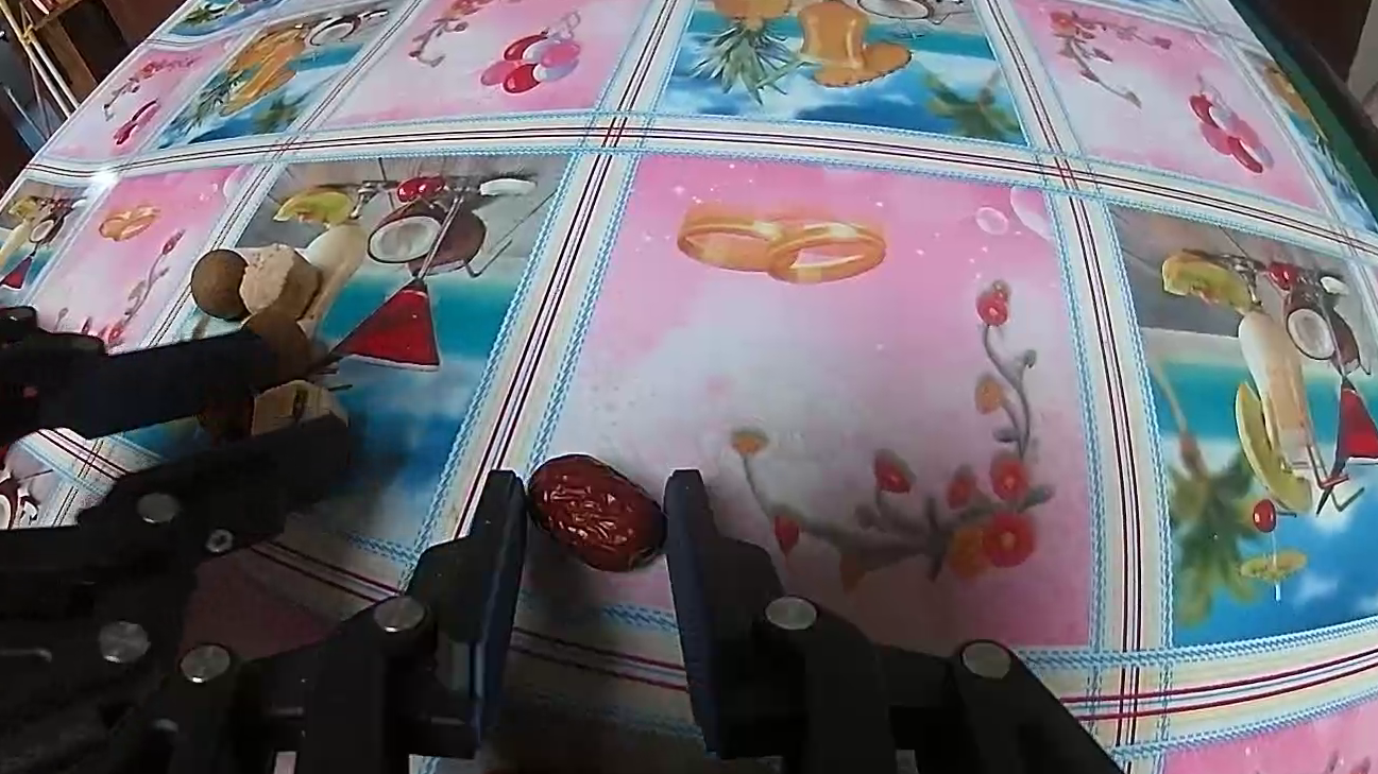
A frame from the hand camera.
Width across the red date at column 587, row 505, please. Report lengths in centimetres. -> 1.8
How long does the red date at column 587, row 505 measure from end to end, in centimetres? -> 2.7
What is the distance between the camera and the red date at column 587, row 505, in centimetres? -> 11.7
